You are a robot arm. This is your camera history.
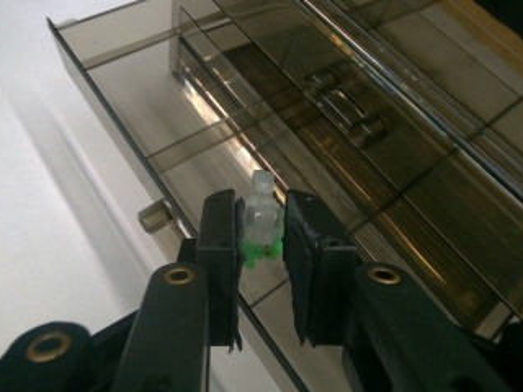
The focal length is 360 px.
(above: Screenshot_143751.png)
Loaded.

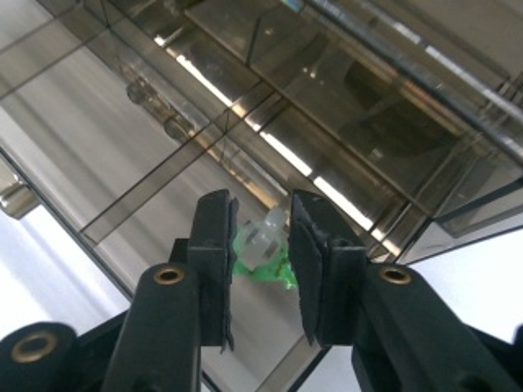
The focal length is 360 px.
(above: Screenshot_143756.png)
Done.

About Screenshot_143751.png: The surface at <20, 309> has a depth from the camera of 15 centimeters.
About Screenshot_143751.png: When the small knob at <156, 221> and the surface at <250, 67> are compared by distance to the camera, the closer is the small knob at <156, 221>.
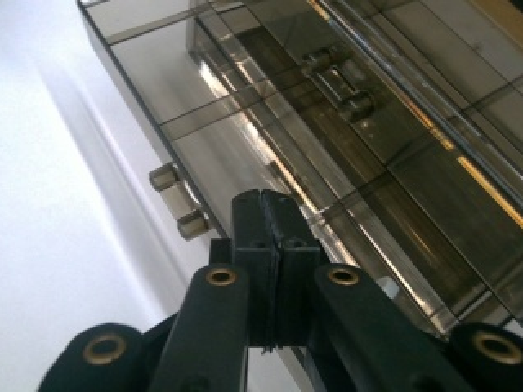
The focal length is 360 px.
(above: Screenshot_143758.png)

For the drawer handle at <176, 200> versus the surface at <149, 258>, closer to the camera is the drawer handle at <176, 200>.
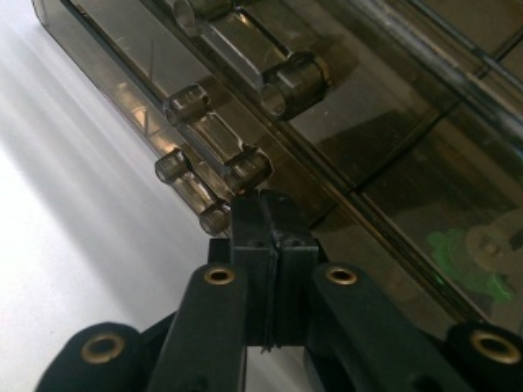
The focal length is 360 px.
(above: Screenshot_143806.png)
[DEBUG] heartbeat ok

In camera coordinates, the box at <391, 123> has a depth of 7 centimeters.
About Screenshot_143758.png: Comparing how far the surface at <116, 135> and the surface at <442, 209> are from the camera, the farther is the surface at <116, 135>.
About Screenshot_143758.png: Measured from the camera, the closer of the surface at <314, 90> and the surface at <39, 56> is the surface at <314, 90>.
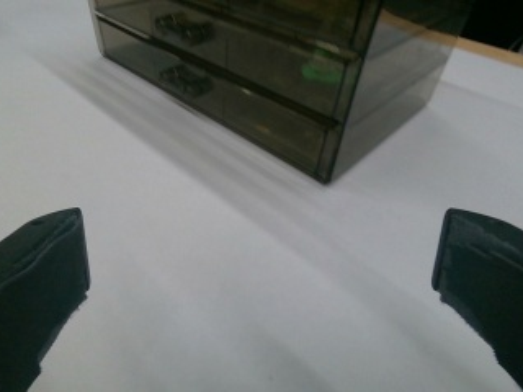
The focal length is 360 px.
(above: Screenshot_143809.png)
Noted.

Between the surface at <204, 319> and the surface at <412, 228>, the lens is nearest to the surface at <204, 319>.
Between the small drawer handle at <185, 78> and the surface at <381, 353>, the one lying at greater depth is the small drawer handle at <185, 78>.
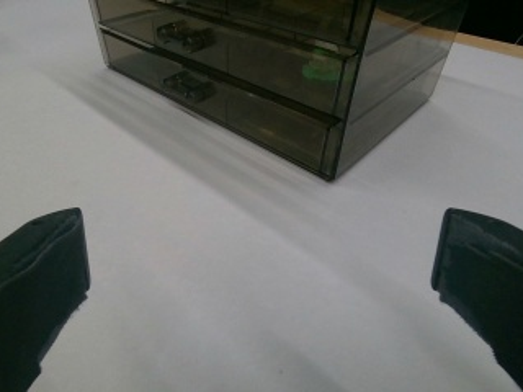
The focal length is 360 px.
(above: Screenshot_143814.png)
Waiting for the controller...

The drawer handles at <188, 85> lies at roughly 24 centimeters from the camera.
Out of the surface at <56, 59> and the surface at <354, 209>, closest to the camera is the surface at <354, 209>.
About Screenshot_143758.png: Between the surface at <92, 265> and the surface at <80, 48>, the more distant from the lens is the surface at <80, 48>.
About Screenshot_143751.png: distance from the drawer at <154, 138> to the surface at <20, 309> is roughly 11 centimeters
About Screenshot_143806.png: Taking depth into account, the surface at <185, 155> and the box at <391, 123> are 7 centimeters apart.
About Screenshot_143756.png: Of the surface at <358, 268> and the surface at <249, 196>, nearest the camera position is the surface at <358, 268>.
